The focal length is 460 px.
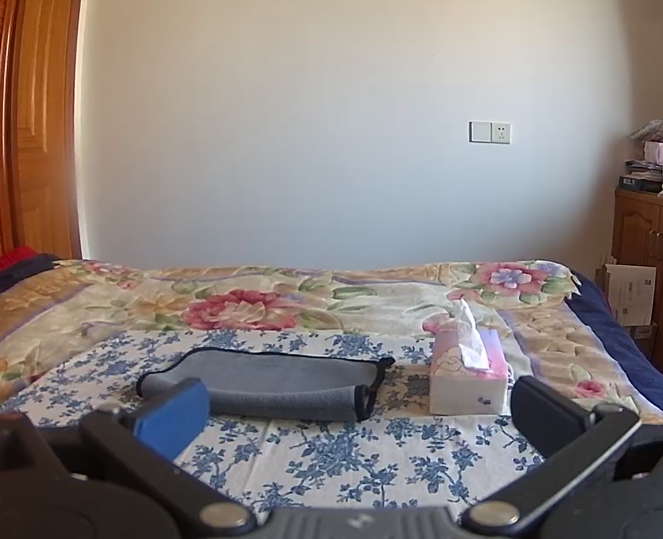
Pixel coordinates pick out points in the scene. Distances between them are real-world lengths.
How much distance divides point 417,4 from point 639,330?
1508 mm

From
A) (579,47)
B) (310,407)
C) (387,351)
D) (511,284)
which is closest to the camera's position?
(310,407)

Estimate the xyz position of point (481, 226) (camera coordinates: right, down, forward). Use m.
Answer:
(0.608, -0.176, 1.795)

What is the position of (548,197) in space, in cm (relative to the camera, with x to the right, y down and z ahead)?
(88.1, -29.6, 172.0)

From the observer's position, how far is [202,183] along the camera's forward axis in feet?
6.343

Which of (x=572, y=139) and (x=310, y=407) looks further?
(x=572, y=139)

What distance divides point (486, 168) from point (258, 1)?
1195 millimetres

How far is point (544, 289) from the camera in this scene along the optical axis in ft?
3.208

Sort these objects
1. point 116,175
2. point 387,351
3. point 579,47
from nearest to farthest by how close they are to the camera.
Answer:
point 387,351 < point 579,47 < point 116,175

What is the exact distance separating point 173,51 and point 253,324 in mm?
1530

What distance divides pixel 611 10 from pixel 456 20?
71.5 cm

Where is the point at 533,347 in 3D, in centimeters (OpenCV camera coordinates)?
(33.5, 13.1, 70.8)

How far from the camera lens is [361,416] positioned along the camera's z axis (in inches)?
18.85

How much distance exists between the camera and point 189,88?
72.36 inches

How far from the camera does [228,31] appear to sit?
175.5cm

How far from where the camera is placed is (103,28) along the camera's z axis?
5.957ft

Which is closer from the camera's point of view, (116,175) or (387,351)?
(387,351)

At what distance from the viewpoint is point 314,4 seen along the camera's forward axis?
5.515ft

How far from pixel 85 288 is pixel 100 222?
1.199 m

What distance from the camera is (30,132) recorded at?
1.617m

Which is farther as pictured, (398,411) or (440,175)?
(440,175)

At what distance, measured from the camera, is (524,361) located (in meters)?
0.664

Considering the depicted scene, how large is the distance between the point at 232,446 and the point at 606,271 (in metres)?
1.558
